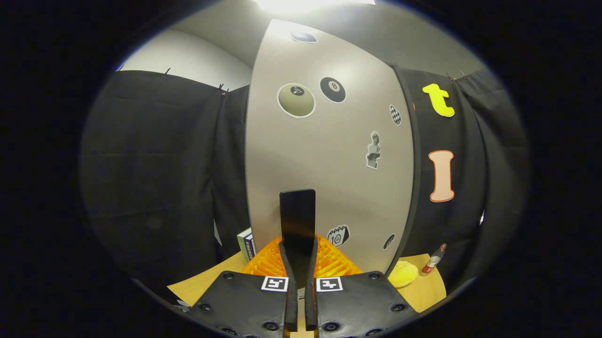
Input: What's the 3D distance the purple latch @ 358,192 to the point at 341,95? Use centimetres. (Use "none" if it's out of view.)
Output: none
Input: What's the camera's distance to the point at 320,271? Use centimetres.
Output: ~8.4 centimeters
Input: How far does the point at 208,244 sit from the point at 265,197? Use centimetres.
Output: ~93.4 centimeters
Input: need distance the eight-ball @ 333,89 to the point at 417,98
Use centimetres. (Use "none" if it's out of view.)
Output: ~83.1 centimeters
